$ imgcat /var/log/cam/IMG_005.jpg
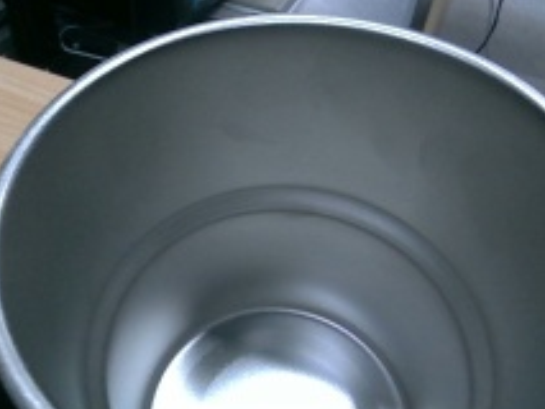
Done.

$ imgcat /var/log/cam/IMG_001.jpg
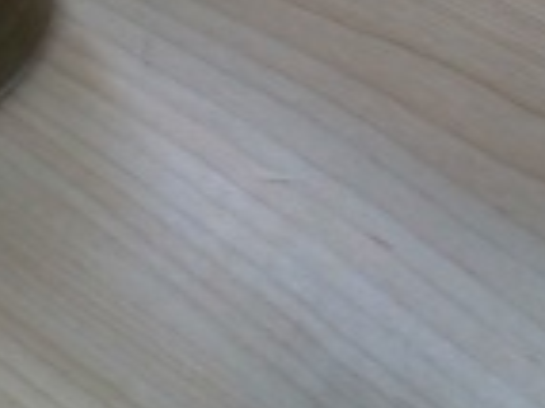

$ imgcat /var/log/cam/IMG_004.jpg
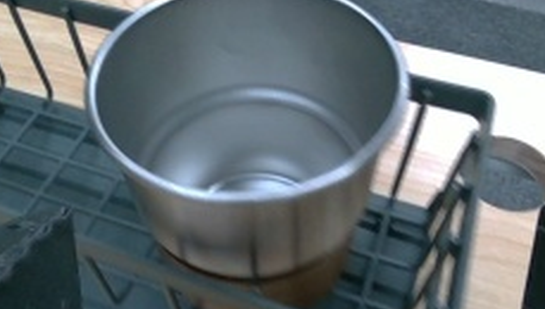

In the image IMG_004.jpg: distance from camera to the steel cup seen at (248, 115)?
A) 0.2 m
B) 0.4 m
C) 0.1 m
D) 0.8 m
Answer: A
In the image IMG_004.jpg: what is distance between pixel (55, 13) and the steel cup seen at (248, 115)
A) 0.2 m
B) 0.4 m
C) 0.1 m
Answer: C
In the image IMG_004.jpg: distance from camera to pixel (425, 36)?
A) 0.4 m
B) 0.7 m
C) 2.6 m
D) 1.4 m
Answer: D
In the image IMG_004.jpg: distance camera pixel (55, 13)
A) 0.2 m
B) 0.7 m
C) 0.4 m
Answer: A
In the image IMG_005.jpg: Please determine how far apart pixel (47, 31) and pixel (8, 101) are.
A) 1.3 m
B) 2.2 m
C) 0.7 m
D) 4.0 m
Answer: A
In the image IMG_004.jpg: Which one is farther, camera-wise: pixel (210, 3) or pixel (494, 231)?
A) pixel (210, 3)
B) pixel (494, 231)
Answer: B
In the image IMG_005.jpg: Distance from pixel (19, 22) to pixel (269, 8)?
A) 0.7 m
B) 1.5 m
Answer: A
